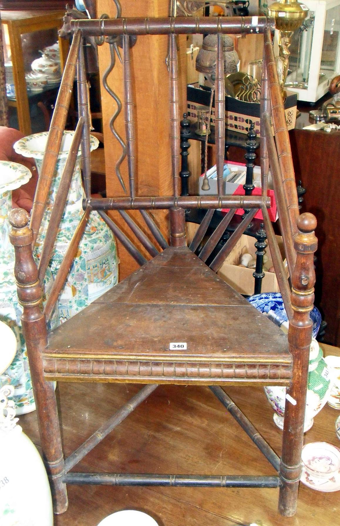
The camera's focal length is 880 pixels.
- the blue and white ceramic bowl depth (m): 2.42
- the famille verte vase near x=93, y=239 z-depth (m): 2.33
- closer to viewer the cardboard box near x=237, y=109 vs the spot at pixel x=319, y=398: spot at pixel x=319, y=398
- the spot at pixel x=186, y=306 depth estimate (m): 2.03
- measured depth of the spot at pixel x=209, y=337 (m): 1.92
